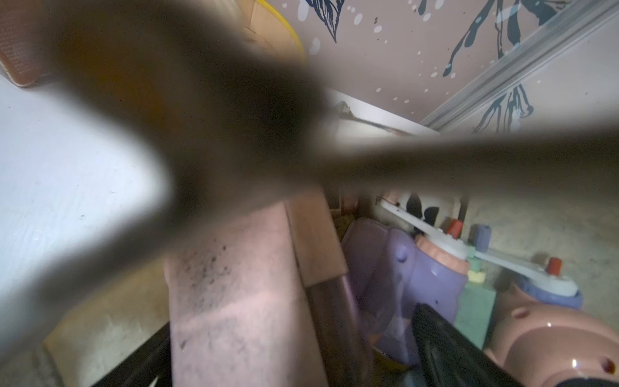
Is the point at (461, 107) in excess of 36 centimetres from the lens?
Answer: Yes.
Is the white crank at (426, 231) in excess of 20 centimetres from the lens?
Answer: No.
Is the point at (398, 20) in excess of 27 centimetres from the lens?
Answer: Yes.
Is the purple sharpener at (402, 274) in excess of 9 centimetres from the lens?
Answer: Yes.
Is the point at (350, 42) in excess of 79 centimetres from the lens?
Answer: No.
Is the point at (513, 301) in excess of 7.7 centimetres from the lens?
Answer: Yes.
